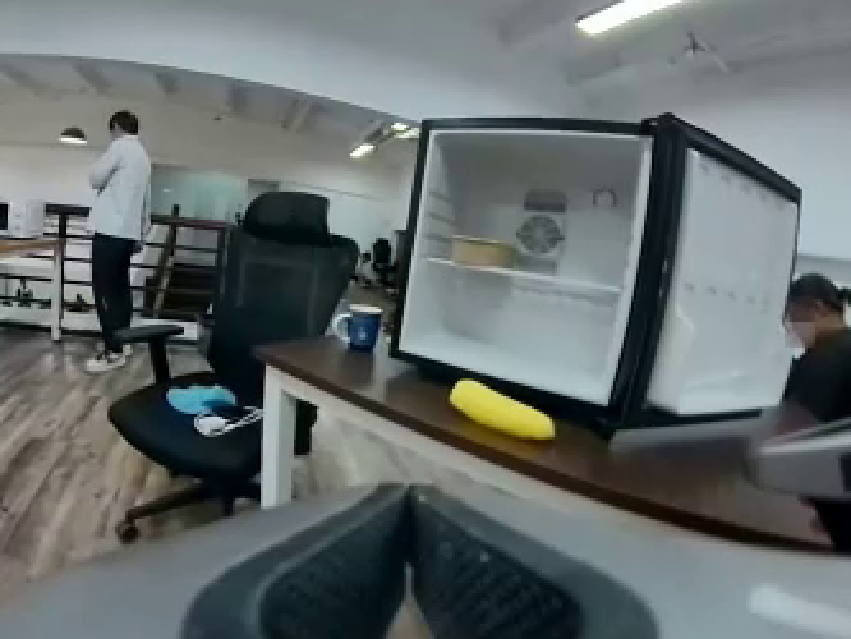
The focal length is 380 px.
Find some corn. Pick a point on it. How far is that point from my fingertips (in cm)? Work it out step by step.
Where the fingertips would meet: pixel (424, 470), depth ~ 11.0 cm
Corn: pixel (499, 407), depth ~ 53.4 cm
Forward = object depth - fingertip depth = 53.4 - 11.0 = 42.4 cm
Right of the fingertips ~ 13.9 cm
Down from the fingertips ~ 11.2 cm
Total distance = sqrt(forward**2 + right**2 + down**2) = sqrt(42.4**2 + 13.9**2 + 11.2**2) = 46.0 cm
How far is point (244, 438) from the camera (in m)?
0.95
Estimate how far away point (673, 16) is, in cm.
235.2
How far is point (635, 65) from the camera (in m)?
3.12
